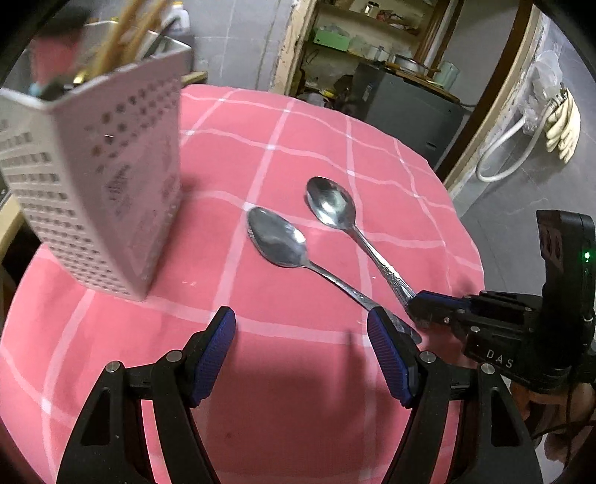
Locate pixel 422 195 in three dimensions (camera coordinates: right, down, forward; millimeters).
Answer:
(182, -81, 294)

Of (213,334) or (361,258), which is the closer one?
(213,334)

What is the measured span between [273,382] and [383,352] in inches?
2.71

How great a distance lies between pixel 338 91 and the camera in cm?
128.2

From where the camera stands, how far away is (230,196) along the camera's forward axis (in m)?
0.194

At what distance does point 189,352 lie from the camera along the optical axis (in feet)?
0.247

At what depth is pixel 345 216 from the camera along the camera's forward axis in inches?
8.12

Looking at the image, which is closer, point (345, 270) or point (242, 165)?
point (345, 270)

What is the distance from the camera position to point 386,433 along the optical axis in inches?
4.29

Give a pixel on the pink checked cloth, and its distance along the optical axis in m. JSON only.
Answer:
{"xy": [316, 130], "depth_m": 0.298}

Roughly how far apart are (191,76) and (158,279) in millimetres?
618

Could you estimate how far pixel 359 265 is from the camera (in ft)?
0.619

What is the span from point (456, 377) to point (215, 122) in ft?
1.096

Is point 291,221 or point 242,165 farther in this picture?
point 242,165

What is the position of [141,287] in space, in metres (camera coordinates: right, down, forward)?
(-0.101, 0.023, 0.120)

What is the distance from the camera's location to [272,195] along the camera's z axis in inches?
8.32

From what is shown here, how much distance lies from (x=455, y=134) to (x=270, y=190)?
46.37 inches

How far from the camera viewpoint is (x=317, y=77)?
4.767 feet
